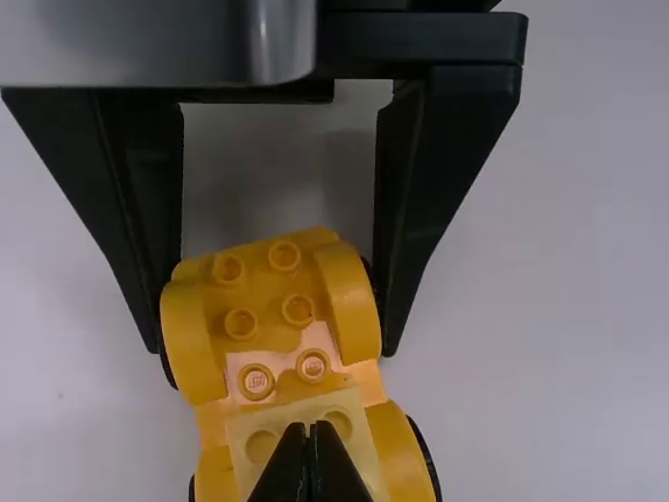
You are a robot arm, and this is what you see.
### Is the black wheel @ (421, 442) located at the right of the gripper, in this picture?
yep

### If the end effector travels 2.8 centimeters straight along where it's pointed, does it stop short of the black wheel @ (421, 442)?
nope

